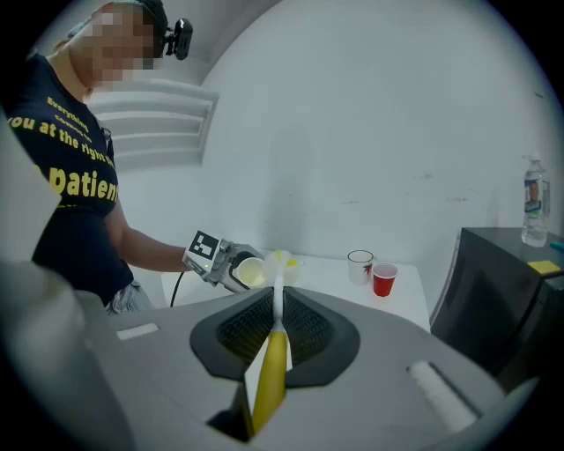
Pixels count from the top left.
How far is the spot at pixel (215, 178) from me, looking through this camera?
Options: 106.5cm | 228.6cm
106.5cm
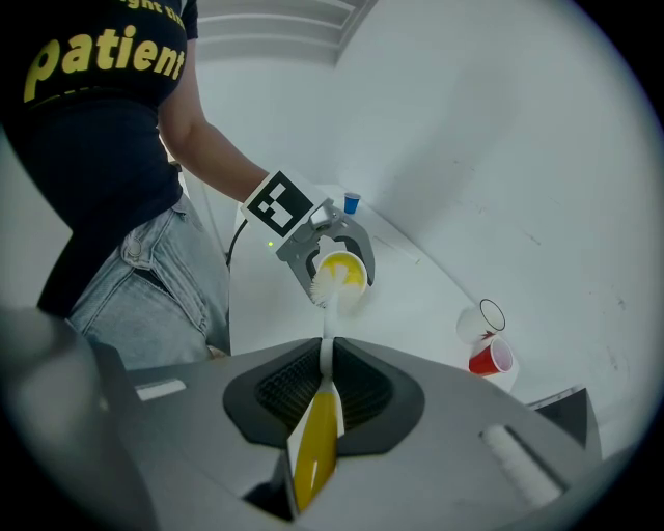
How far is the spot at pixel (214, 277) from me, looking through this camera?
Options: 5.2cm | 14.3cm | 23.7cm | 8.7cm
23.7cm
